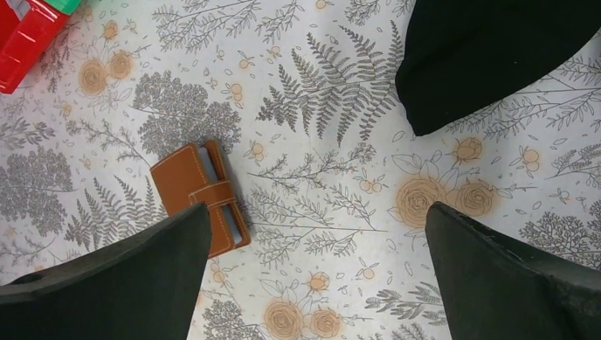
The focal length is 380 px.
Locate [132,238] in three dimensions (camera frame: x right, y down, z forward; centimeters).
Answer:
(-4.6, 1.9, 10.6)

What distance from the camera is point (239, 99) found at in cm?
35.6

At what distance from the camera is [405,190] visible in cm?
30.9

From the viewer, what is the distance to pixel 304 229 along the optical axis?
344mm

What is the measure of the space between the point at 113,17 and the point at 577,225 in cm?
46.7

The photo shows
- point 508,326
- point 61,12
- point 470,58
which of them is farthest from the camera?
point 61,12

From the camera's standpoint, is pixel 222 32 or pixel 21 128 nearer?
pixel 222 32

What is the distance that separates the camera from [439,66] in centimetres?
27.7

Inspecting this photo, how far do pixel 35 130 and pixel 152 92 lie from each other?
17.6 cm

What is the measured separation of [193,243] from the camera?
13.1 centimetres

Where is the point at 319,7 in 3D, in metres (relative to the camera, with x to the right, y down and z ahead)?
(0.016, -0.140, 0.322)

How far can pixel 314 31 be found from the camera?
325mm

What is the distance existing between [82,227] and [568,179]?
1.581 ft

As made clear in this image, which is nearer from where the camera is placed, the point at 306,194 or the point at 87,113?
the point at 306,194

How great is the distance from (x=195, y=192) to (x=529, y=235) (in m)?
0.278

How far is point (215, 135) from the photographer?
14.52 inches

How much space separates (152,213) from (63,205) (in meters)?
0.128

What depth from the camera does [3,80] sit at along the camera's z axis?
41.6cm

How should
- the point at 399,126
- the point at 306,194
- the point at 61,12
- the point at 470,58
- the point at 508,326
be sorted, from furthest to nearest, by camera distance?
the point at 61,12 > the point at 306,194 > the point at 399,126 > the point at 470,58 > the point at 508,326

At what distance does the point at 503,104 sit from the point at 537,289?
244 mm

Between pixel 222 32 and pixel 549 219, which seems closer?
pixel 549 219

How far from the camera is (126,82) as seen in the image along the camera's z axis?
0.402m

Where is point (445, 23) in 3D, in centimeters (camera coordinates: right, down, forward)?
(10.8, -10.9, 27.3)
